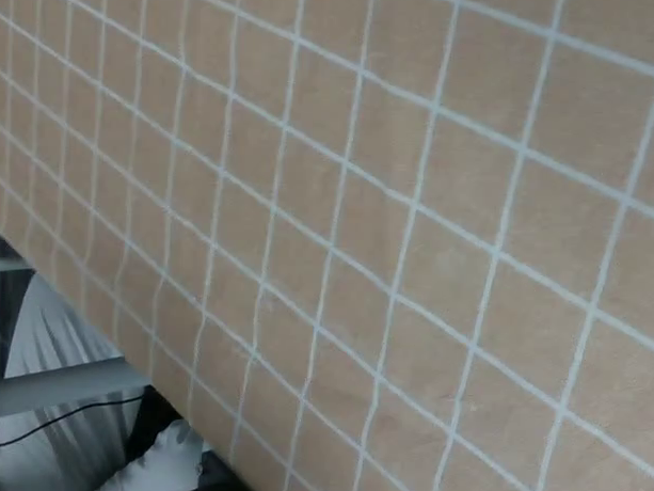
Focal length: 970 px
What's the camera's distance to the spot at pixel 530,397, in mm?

Depth: 353 millimetres.

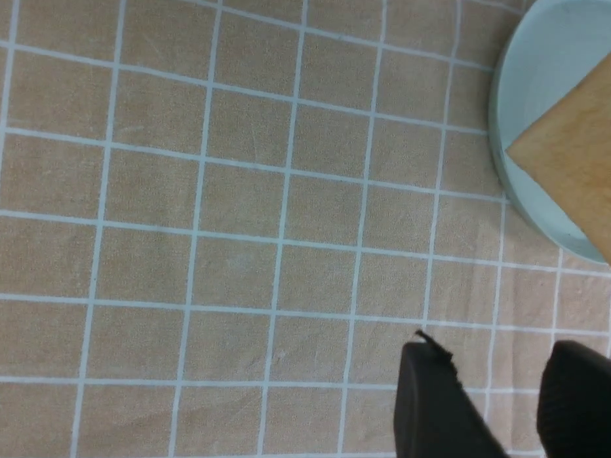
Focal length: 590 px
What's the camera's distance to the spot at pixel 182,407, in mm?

Depth: 305 millimetres.

